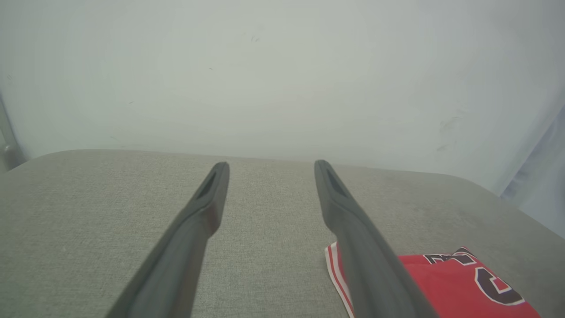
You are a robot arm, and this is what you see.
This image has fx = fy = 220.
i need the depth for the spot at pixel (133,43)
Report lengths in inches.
20.6 in
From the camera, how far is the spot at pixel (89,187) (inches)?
12.4 in
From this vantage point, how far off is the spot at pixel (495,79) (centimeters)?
73.4 cm
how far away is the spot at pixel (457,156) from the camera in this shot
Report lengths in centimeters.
85.4 cm
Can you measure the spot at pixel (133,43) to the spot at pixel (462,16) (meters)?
0.929 m
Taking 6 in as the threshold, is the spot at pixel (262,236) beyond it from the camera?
Yes
